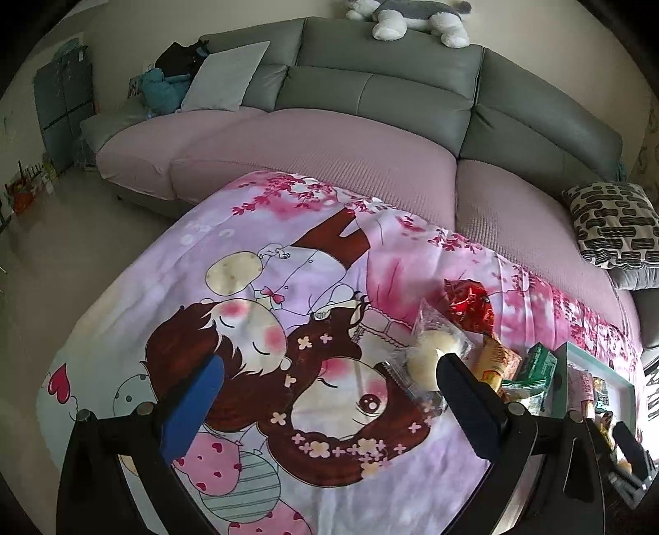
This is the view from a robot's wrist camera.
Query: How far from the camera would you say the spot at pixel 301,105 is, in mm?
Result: 839
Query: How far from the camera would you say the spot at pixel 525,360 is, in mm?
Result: 233
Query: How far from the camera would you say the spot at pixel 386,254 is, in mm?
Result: 316
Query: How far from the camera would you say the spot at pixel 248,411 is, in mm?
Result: 191
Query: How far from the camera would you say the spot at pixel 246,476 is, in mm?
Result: 154
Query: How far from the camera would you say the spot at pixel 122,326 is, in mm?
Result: 212
